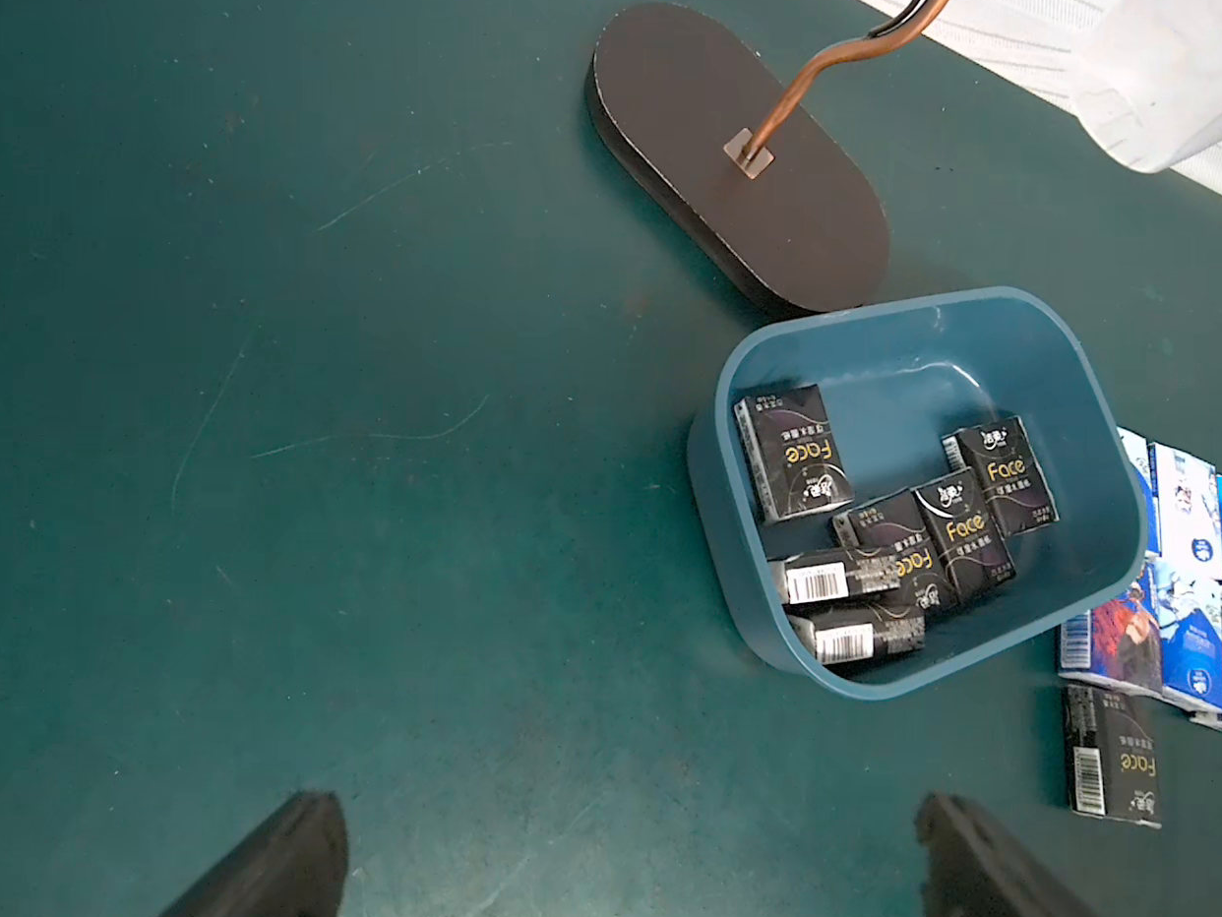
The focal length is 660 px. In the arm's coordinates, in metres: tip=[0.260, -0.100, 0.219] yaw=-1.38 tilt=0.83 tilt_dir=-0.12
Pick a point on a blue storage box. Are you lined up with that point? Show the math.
Blue storage box: at (921, 368)
Spot straight below the gripper: (482, 743)
Offset right in the picture: about 0.246 m
Offset up in the picture: about 0.194 m
Picture right, in the arm's axes = (cos(yaw), sin(yaw)) = (cos(-1.38), sin(-1.38)) = (0.190, -0.982)
Picture up, in the arm's axes = (-sin(yaw), cos(yaw)) = (0.982, 0.190)
Move = offset right * picture right + offset up * picture up = 0.246 * (0.190, -0.982) + 0.194 * (0.982, 0.190) = (0.237, -0.205) m
Target = tip + move = (0.260, -0.100) + (0.237, -0.205) = (0.497, -0.305) m
Length of the move = sqrt(0.237^2 + (-0.205)^2) = 0.313 m
Lined up (within 0.02 m)? 0.313 >= 0.02, so no
